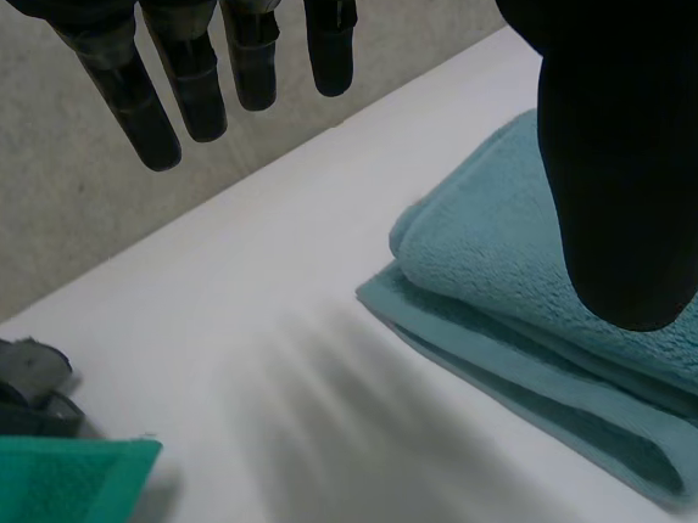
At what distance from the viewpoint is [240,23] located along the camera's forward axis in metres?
0.137

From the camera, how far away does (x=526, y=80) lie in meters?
0.567

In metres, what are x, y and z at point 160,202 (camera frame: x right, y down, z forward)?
(-0.275, -0.086, 0.692)

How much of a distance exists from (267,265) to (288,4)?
45.8cm

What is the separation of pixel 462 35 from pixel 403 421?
2.592 feet

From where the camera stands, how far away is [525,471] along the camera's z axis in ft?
0.630

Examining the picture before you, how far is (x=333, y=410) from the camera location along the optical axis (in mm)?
258

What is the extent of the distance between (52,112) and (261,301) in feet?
1.421

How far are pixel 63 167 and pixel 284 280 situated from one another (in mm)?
415

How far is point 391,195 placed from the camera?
17.79 inches

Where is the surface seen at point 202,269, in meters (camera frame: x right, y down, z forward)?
(-0.151, 0.008, 0.493)

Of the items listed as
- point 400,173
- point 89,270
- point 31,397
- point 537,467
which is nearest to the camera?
point 537,467

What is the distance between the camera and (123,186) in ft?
2.177

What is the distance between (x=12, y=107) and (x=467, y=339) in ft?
2.036

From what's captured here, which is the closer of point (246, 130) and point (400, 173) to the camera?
point (400, 173)

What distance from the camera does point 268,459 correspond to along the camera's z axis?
0.248 m

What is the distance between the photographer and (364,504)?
0.206 meters

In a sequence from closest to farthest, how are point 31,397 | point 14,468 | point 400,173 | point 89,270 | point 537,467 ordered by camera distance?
1. point 537,467
2. point 14,468
3. point 31,397
4. point 400,173
5. point 89,270

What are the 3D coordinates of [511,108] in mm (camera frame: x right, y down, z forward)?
(173, -163, 511)

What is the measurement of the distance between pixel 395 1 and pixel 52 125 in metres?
0.539

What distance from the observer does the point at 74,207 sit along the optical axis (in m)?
0.642

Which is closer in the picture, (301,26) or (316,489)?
(316,489)

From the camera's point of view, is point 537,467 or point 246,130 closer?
point 537,467
